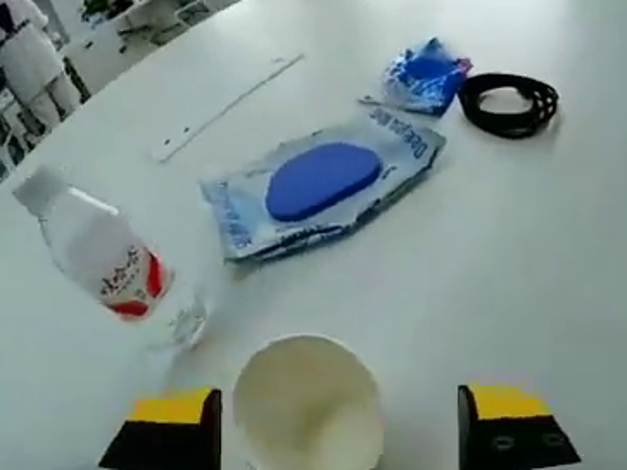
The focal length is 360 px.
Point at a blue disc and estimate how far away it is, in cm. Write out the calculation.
Pixel: (330, 171)
Edges: (267, 204), (372, 152)
Size in pixels = √((372 − 267)² + (204 − 152)²) = 117 px
Physical size ≈ 11.0 cm
Distance = focal length × physical size / size in pixels = 360 × 11.0 / 117 = 33.8 cm
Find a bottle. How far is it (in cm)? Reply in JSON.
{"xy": [95, 249], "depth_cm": 17.0}
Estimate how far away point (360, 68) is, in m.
0.480
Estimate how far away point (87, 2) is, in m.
2.350
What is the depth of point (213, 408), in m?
0.095
